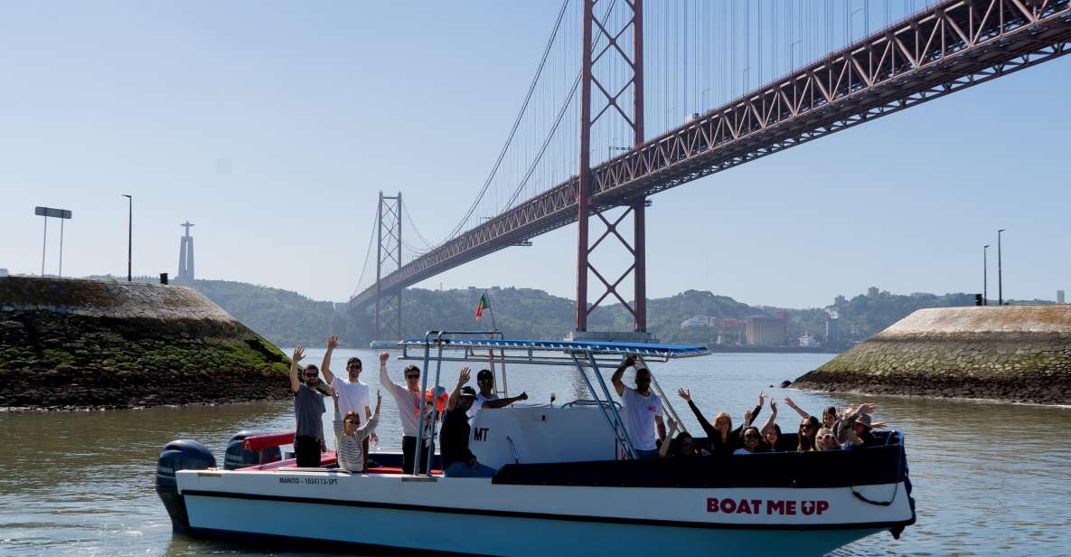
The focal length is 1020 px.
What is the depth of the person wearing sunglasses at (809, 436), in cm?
868.8
